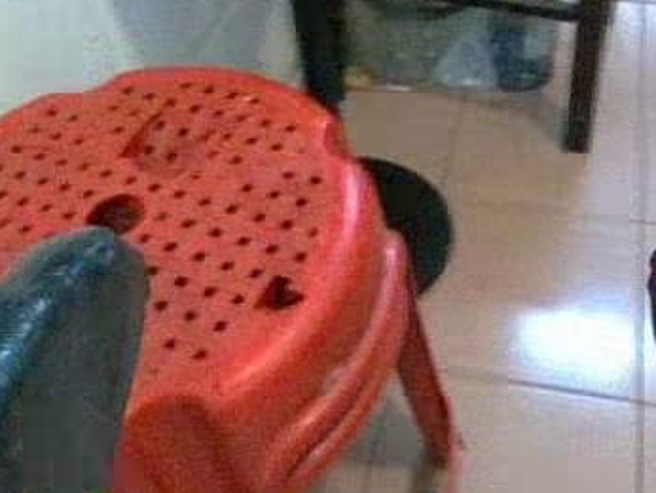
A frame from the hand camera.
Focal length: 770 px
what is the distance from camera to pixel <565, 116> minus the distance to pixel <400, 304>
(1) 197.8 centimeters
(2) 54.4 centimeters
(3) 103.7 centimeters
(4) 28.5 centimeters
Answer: (2)
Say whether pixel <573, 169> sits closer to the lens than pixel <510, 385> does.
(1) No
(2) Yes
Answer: (1)
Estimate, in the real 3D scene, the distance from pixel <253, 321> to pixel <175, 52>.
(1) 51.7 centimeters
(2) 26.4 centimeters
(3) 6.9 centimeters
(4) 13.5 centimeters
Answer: (1)
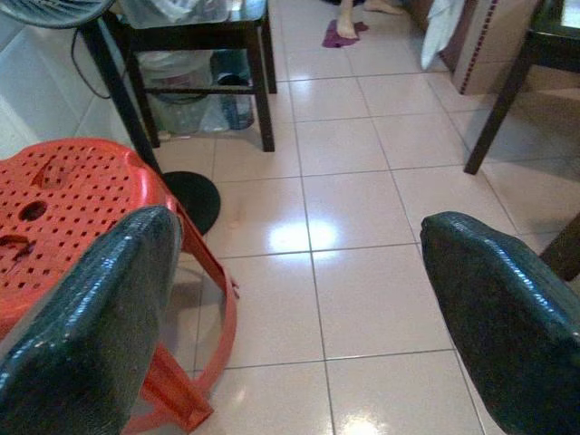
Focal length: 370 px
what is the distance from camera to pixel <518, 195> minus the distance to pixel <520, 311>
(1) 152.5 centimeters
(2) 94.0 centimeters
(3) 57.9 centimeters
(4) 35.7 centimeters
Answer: (2)
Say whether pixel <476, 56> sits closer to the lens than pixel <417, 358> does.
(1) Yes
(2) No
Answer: (2)
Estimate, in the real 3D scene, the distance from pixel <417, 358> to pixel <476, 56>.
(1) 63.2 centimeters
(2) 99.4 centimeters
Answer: (2)
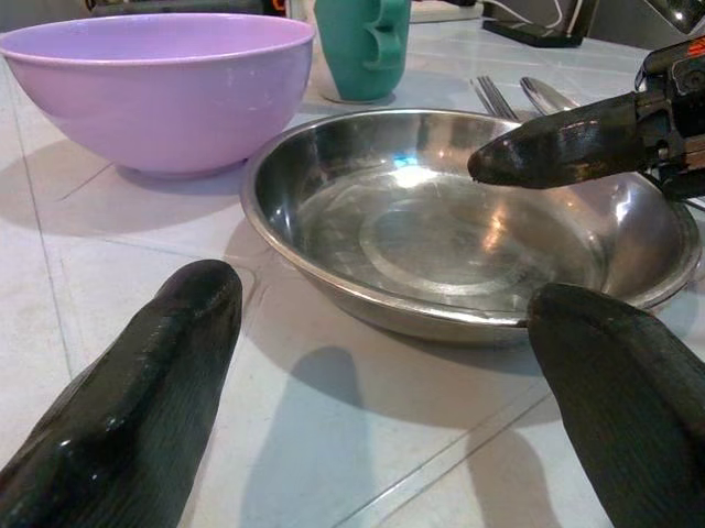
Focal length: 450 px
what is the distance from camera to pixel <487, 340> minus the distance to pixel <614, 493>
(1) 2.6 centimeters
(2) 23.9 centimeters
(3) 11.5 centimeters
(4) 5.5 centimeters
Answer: (4)
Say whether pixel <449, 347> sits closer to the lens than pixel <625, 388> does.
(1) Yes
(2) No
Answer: (2)
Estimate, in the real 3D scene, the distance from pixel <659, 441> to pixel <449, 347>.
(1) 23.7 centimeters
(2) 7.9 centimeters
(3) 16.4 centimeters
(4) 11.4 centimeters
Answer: (2)
